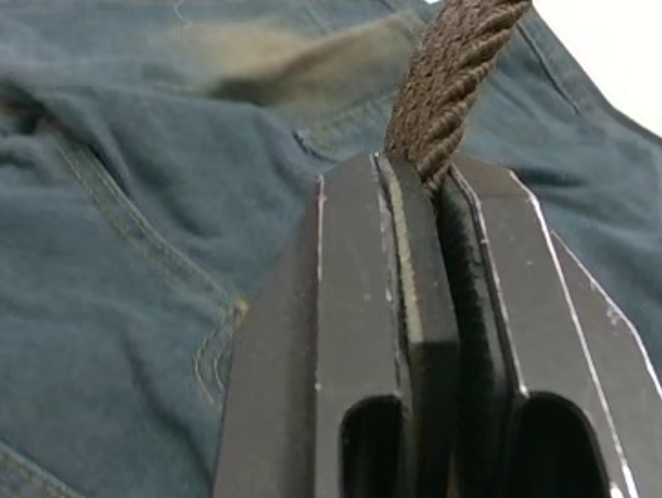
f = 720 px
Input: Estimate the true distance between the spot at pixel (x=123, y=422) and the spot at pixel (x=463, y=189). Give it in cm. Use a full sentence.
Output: From the spot at pixel (x=123, y=422) to the spot at pixel (x=463, y=189) it is 17.6 centimetres.
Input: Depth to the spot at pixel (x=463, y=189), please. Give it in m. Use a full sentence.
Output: The distance from the camera to the spot at pixel (x=463, y=189) is 0.075 metres.
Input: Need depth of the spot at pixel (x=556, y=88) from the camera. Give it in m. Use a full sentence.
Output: From where the picture was taken, the spot at pixel (x=556, y=88) is about 0.402 metres away.
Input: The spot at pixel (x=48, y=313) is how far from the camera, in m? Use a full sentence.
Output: The camera sees the spot at pixel (x=48, y=313) at a depth of 0.251 metres.
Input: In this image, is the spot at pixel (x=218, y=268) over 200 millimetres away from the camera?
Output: Yes.
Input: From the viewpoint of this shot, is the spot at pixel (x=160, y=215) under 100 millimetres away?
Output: No.
